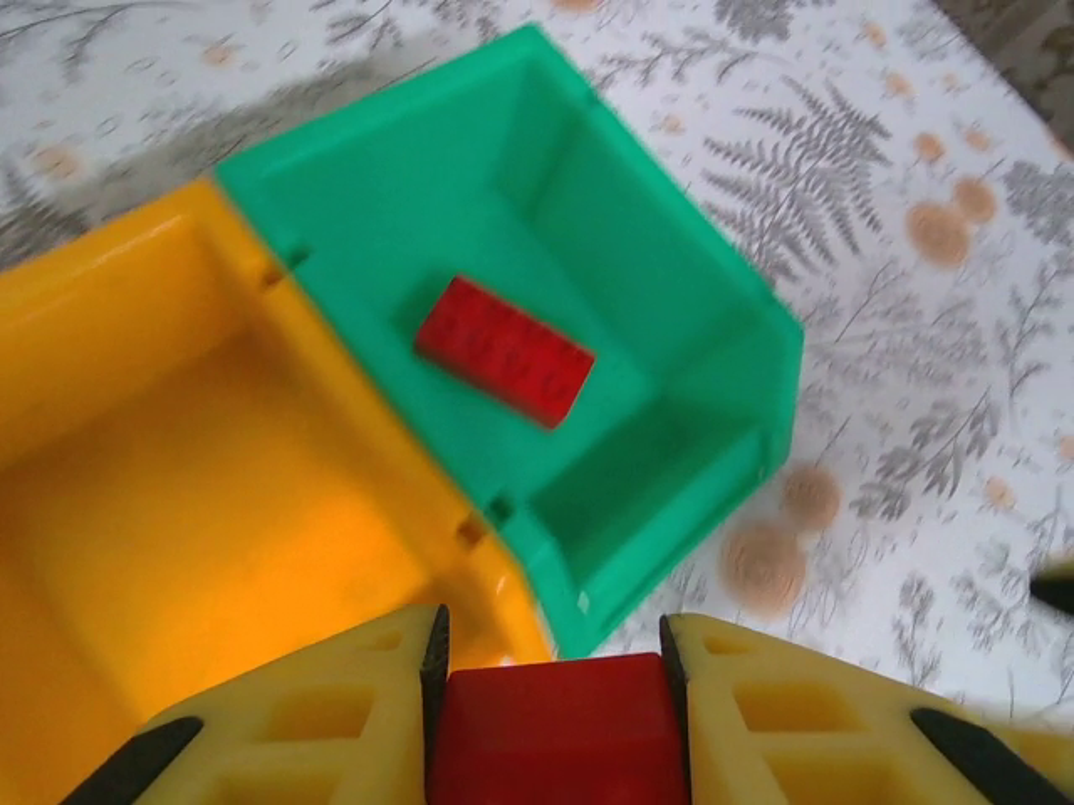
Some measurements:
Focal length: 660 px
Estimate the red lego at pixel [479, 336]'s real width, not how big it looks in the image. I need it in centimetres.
Approximately 3.3 centimetres.
